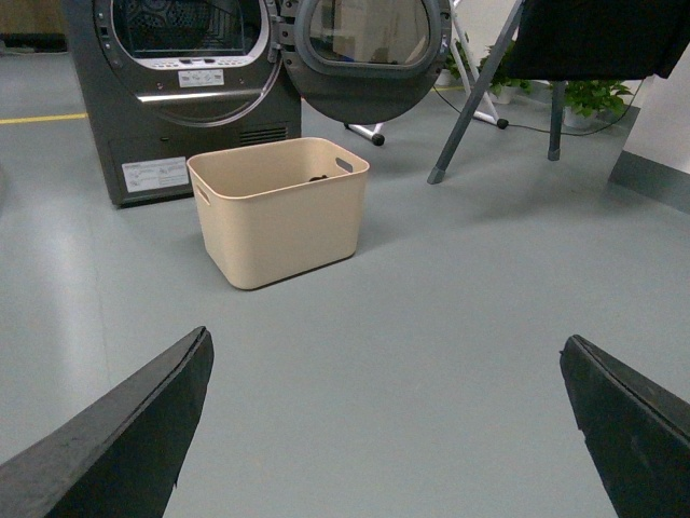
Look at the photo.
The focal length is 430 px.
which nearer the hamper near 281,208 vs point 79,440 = point 79,440
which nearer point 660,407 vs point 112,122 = point 660,407
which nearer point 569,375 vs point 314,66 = point 569,375
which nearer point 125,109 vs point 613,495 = point 613,495
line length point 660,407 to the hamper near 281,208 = 86.3 cm
